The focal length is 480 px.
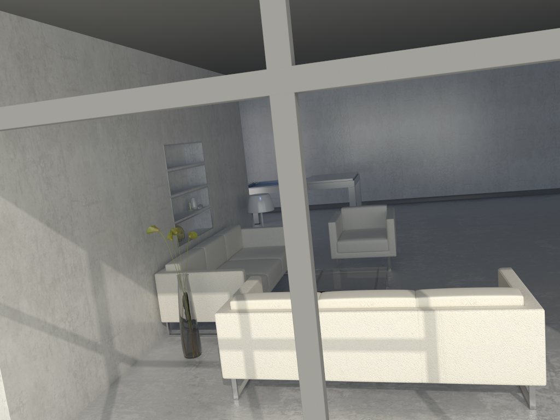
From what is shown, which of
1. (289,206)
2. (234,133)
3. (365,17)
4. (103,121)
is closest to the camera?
(289,206)

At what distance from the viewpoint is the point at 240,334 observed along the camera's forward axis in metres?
3.01

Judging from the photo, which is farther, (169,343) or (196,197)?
(196,197)

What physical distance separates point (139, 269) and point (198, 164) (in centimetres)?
165

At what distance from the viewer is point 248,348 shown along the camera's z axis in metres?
3.02

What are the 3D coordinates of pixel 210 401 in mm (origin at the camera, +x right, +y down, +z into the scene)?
(-447, 1238, 3133)

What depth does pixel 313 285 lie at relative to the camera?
98 centimetres

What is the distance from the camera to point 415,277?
17.1 feet

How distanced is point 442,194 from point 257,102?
4.28 metres

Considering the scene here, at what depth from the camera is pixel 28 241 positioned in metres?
2.83

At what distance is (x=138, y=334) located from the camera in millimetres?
3899

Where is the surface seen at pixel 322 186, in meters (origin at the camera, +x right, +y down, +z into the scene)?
(0.70, -0.39, 7.91)

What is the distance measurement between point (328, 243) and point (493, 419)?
15.2ft

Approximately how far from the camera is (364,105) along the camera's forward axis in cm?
986

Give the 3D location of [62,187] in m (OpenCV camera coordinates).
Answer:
(-1.41, -0.15, 3.14)

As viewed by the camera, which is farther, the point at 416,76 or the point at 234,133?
the point at 234,133

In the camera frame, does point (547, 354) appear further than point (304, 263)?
Yes

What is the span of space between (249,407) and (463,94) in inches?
322

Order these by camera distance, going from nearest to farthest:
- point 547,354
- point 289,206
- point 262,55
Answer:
1. point 289,206
2. point 547,354
3. point 262,55

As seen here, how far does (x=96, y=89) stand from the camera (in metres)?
3.57

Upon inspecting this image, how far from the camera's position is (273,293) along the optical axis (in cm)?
310

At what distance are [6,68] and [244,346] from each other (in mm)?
2142

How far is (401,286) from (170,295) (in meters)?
2.32
